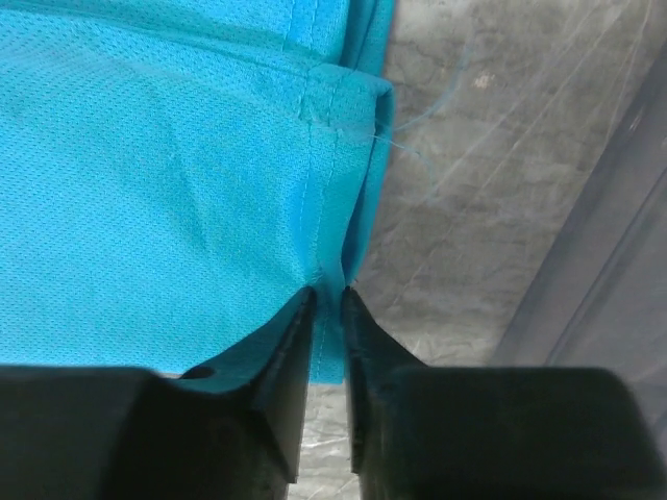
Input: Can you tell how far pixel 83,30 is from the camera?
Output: 106 mm.
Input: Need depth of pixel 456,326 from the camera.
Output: 169 mm.
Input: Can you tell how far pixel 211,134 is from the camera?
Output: 125 mm.
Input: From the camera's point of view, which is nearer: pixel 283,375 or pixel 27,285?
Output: Pixel 283,375.
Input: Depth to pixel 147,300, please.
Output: 150 mm.
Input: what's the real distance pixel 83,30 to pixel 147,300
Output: 88 mm.
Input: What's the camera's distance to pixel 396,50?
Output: 119 mm.
